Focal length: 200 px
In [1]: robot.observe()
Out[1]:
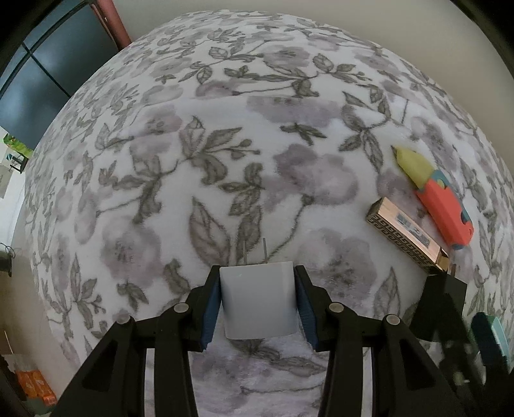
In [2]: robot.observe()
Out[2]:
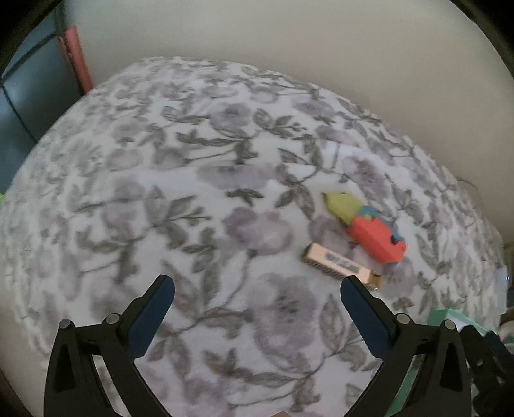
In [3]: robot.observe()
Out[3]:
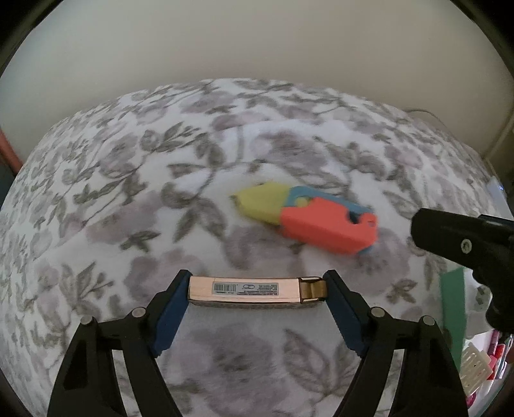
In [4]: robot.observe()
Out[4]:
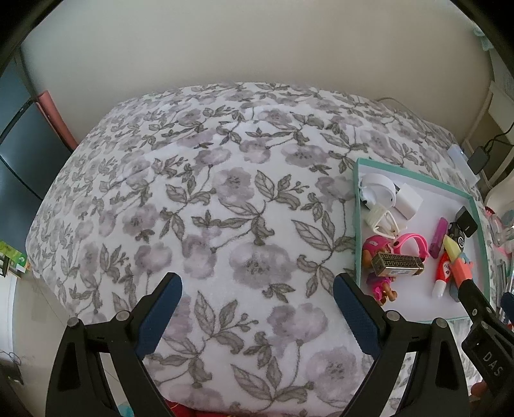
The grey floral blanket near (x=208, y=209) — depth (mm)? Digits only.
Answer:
277
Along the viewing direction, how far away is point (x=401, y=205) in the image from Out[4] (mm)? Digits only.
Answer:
231
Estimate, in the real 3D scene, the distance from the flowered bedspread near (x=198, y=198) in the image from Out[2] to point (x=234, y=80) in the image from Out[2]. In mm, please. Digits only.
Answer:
270
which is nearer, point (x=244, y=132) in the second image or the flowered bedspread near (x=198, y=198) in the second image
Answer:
flowered bedspread near (x=198, y=198) in the second image
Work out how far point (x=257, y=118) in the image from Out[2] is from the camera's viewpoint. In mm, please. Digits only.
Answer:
255
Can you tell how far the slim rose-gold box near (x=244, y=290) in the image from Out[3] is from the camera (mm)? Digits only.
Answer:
103
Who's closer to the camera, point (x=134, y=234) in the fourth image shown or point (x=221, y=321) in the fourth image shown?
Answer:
point (x=221, y=321) in the fourth image shown
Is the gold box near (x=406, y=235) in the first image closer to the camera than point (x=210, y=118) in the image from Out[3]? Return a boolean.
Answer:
True
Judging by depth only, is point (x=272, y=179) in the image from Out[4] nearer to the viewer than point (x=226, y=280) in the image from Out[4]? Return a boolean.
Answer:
False
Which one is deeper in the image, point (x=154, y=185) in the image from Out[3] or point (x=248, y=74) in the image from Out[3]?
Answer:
point (x=248, y=74) in the image from Out[3]
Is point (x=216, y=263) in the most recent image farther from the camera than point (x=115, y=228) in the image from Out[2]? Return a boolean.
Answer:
True
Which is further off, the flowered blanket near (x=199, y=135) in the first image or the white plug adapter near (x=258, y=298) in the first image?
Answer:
flowered blanket
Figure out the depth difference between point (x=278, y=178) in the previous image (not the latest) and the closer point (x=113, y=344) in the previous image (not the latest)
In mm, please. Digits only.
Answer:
107
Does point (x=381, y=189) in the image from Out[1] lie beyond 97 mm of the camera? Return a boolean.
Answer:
True
